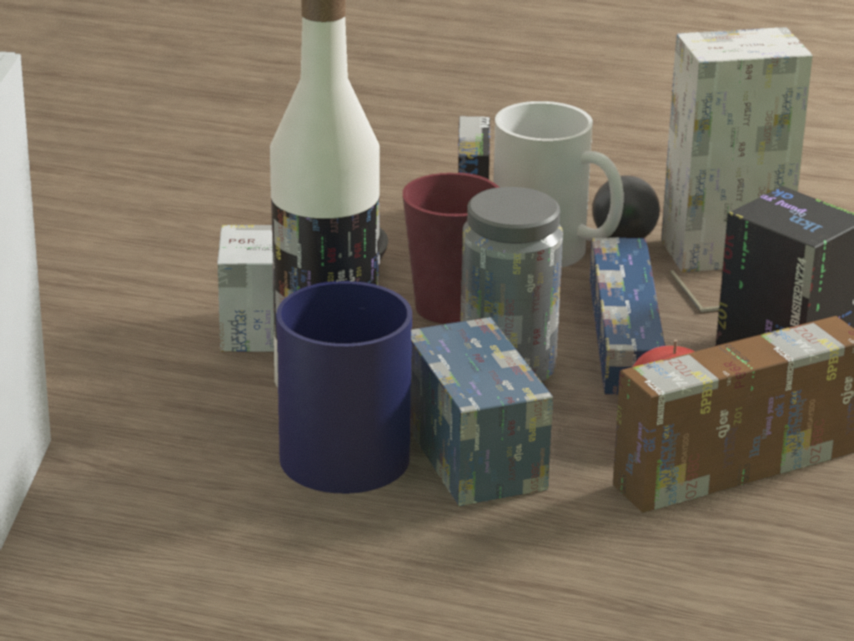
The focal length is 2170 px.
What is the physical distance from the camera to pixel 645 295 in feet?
5.375

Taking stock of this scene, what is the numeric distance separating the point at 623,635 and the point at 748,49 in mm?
557

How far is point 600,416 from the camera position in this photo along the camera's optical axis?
1557 millimetres

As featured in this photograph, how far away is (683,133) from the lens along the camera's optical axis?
172.1 cm

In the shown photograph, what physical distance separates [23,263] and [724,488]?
0.493 metres

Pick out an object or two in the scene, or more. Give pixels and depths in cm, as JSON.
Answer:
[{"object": "mug", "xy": [555, 166], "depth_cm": 171.4}, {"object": "box", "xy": [735, 414], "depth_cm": 144.8}]

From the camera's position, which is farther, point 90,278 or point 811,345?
point 90,278

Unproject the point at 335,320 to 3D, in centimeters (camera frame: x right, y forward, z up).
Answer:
(-6.3, 149.9, 0.0)

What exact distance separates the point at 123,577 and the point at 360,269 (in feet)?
0.943

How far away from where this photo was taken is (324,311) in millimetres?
1493

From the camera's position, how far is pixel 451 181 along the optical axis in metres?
1.683

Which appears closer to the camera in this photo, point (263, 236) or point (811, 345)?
point (811, 345)

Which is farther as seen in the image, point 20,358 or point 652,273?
point 652,273

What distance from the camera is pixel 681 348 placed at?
60.27 inches

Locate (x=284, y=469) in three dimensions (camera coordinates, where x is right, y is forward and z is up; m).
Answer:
(-0.097, 1.484, -0.102)

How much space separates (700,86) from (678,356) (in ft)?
1.014

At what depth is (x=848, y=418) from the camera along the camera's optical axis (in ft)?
4.924

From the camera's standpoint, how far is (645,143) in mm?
1981
